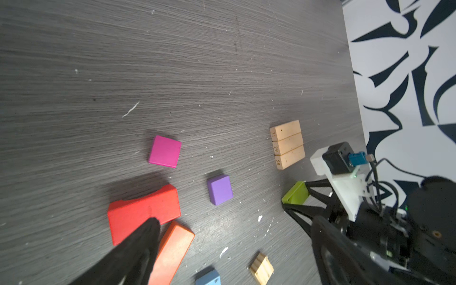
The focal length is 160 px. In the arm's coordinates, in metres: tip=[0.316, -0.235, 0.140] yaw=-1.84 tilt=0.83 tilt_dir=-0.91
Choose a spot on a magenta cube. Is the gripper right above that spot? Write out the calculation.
Magenta cube: at (165, 151)
Spot straight below the gripper: (176, 195)
Offset right in the image ≈ -0.019 m
Offset up in the image ≈ 0.049 m
Image right, in the arm's axes = (cos(yaw), sin(yaw)) = (cos(-1.84), sin(-1.84)) = (-0.266, -0.964)
Image up, in the arm's axes = (-sin(yaw), cos(yaw)) = (0.964, -0.266)
Move = offset right × image right + offset up × image up = -0.019 × (-0.266, -0.964) + 0.049 × (0.964, -0.266) = (0.052, 0.005) m
Target = tip + move = (0.316, -0.235) + (0.052, 0.005) = (0.368, -0.230) m
Distance to move = √(0.052² + 0.005²) = 0.052 m
Lined up (within 0.02 m)? 0.052 ≥ 0.02, so no
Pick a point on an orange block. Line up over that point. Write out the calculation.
Orange block: at (178, 238)
Spot straight below the gripper: (176, 195)
Offset right in the image ≈ 0.001 m
Offset up in the image ≈ -0.042 m
Image right, in the arm's axes = (cos(yaw), sin(yaw)) = (cos(-1.84), sin(-1.84)) = (-0.266, -0.964)
Image up, in the arm's axes = (-sin(yaw), cos(yaw)) = (0.964, -0.266)
Move = offset right × image right + offset up × image up = 0.001 × (-0.266, -0.964) + (-0.042) × (0.964, -0.266) = (-0.041, 0.010) m
Target = tip + move = (0.316, -0.235) + (-0.041, 0.010) = (0.275, -0.225) m
Distance to move = √((-0.041)² + 0.010²) = 0.042 m
Lined up before the move (within 0.02 m)? 0.042 ≥ 0.02, so no
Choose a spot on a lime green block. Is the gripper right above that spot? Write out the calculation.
Lime green block: at (296, 196)
Spot straight below the gripper: (176, 195)
Offset right in the image ≈ 0.214 m
Offset up in the image ≈ -0.020 m
Image right, in the arm's axes = (cos(yaw), sin(yaw)) = (cos(-1.84), sin(-1.84)) = (-0.266, -0.964)
Image up, in the arm's axes = (-sin(yaw), cos(yaw)) = (0.964, -0.266)
Move = offset right × image right + offset up × image up = 0.214 × (-0.266, -0.964) + (-0.020) × (0.964, -0.266) = (-0.076, -0.201) m
Target = tip + move = (0.316, -0.235) + (-0.076, -0.201) = (0.240, -0.436) m
Distance to move = √((-0.076)² + (-0.201)²) = 0.215 m
Lined up (within 0.02 m)? 0.215 ≥ 0.02, so no
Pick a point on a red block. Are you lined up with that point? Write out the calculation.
Red block: at (129, 213)
Spot straight below the gripper: (176, 195)
Offset right in the image ≈ -0.049 m
Offset up in the image ≈ -0.006 m
Image right, in the arm's axes = (cos(yaw), sin(yaw)) = (cos(-1.84), sin(-1.84)) = (-0.266, -0.964)
Image up, in the arm's axes = (-sin(yaw), cos(yaw)) = (0.964, -0.266)
Move = offset right × image right + offset up × image up = -0.049 × (-0.266, -0.964) + (-0.006) × (0.964, -0.266) = (0.007, 0.049) m
Target = tip + move = (0.316, -0.235) + (0.007, 0.049) = (0.323, -0.186) m
Distance to move = √(0.007² + 0.049²) = 0.049 m
Lined up (within 0.02 m)? 0.049 ≥ 0.02, so no
